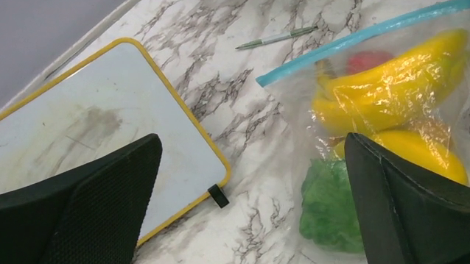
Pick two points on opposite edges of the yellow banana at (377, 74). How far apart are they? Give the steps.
Actual size ≈ 14.9 cm
Opposite edges: (327, 96), (467, 37)
Apparent size = sqrt((467 - 327)^2 + (96 - 37)^2) = 152 px
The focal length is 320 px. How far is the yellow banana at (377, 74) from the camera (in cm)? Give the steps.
Distance from the camera = focal length * actual size / apparent size = 320 * 14.9 / 152 = 31.4 cm
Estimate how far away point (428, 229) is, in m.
0.077
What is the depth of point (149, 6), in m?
0.641
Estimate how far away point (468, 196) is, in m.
0.076
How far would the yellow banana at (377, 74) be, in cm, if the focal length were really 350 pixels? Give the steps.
Distance from the camera = focal length * actual size / apparent size = 350 * 14.9 / 152 = 34.3 cm
